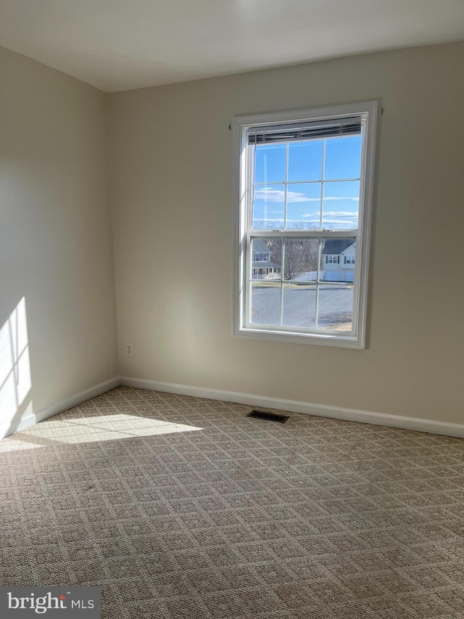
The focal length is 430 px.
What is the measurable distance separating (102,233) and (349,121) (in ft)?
7.38

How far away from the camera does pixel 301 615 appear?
64.2 inches

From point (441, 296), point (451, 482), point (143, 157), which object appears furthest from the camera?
point (143, 157)

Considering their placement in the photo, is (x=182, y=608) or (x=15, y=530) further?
(x=15, y=530)

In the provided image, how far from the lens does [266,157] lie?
3.46 metres

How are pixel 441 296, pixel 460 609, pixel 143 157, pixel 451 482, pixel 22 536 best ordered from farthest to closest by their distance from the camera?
pixel 143 157, pixel 441 296, pixel 451 482, pixel 22 536, pixel 460 609

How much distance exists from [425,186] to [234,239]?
57.0 inches

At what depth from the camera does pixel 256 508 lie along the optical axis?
2.28m

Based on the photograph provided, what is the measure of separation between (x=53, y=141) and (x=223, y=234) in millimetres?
1474

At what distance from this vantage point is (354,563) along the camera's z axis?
190 centimetres

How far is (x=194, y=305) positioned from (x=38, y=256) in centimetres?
129

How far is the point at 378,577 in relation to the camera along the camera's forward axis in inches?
71.5

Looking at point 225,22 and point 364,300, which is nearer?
point 225,22

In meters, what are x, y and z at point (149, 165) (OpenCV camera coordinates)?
(-0.71, -1.24, 3.75)

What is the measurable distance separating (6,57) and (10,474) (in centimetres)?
268

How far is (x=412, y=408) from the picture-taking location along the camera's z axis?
3.18 metres

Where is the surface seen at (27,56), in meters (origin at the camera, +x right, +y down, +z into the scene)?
(-1.42, -1.75, 3.00)

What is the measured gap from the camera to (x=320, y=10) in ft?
7.84

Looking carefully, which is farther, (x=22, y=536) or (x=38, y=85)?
(x=38, y=85)

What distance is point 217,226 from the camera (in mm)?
3584

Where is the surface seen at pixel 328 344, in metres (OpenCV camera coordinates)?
(0.75, 0.27, 3.35)

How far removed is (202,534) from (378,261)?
2.14 metres

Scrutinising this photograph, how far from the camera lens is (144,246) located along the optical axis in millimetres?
3891
